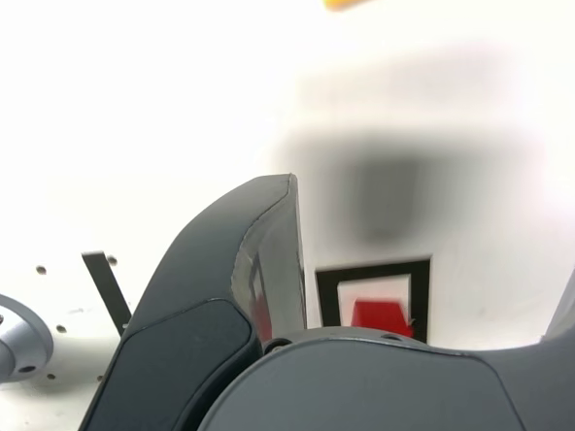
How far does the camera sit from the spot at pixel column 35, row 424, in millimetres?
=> 423 millimetres
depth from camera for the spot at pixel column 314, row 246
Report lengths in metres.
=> 0.310 metres
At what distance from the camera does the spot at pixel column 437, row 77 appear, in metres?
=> 0.248 metres
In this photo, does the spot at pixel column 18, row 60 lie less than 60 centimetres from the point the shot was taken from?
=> yes
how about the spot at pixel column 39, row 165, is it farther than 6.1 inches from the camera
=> yes
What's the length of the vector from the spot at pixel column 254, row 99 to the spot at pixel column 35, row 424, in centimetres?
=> 43.8 centimetres
